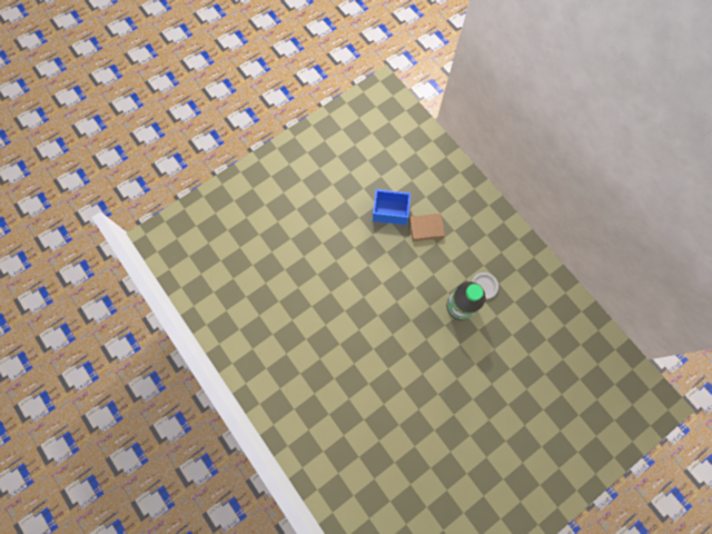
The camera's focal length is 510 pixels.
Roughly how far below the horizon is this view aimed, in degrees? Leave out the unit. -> 74
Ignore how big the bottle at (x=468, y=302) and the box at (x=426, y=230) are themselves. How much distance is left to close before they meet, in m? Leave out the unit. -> 0.13
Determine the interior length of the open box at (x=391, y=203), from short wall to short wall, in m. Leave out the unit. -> 0.07
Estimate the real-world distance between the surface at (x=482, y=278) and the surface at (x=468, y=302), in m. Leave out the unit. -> 0.15
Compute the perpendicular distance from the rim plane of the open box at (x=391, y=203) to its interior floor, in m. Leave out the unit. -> 0.05
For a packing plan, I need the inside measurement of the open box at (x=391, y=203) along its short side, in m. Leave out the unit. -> 0.05
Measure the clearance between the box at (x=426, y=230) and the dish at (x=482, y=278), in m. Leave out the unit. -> 0.11
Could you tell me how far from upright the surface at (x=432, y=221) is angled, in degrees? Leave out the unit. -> 90
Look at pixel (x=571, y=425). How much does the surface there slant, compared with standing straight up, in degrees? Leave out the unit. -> 90
